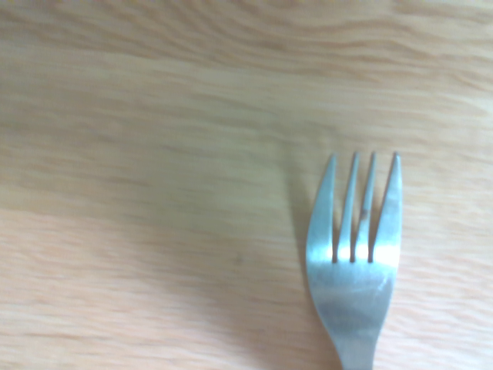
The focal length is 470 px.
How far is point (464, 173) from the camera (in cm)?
14.4
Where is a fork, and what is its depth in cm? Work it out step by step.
Location: (351, 279)
Endpoints: (306, 257), (398, 263)
Span in pixels = sqrt((398 - 306)^2 + (263 - 257)^2) = 92 px
True span: about 2.8 cm
Depth = focal length * true span / span in pixels = 470 * 2.8 / 92 = 14.3 cm
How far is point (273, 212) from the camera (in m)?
0.143
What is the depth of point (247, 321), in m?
0.143
